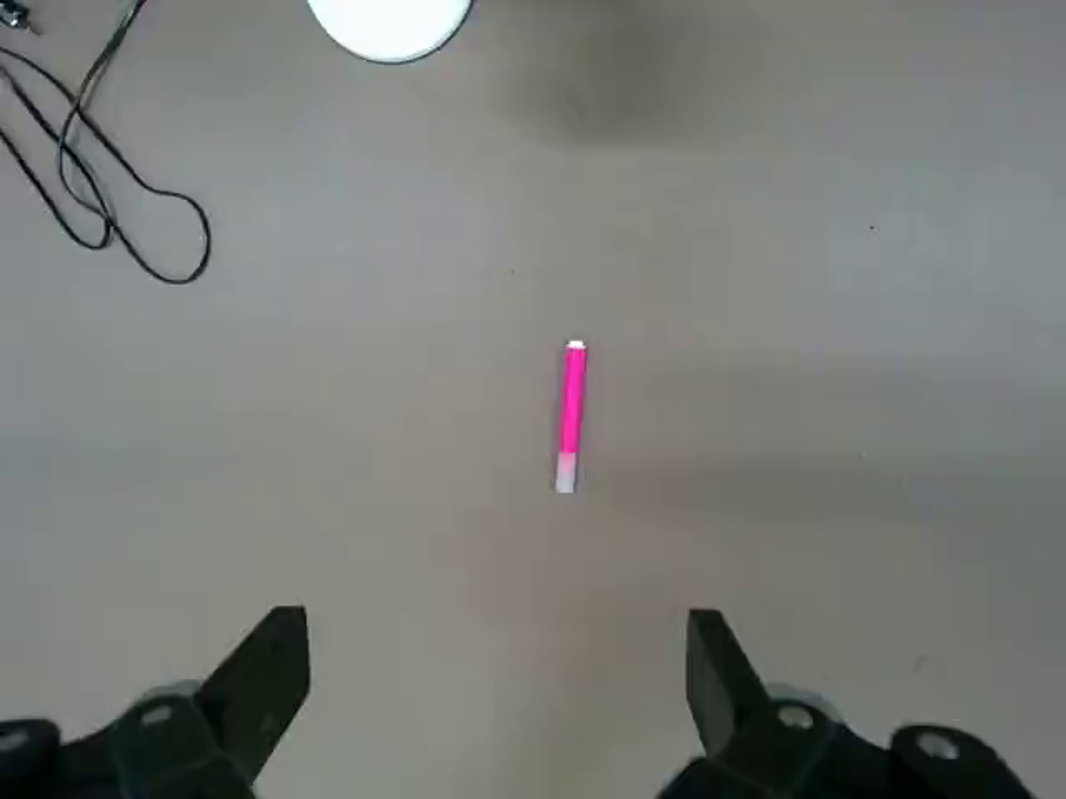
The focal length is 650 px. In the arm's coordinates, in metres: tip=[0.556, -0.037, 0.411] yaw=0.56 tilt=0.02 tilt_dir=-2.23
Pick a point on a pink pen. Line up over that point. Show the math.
Pink pen: at (572, 403)
Where the gripper would land: (545, 402)
Offset right in the picture ≈ 0.023 m
Offset up in the picture ≈ 0.000 m
Picture right, in the arm's axes = (cos(yaw), sin(yaw)) = (cos(0.56), sin(0.56)) = (0.847, 0.531)
Picture up, in the arm's axes = (-sin(yaw), cos(yaw)) = (-0.531, 0.847)
Move = offset right × picture right + offset up × picture up = 0.023 × (0.847, 0.531) + 0.000 × (-0.531, 0.847) = (0.019, 0.012) m
Target = tip + move = (0.556, -0.037) + (0.019, 0.012) = (0.575, -0.025) m
Distance to move = √(0.019² + 0.012²) = 0.022 m
Lined up before the move (within 0.02 m)? 0.022 ≥ 0.02, so no
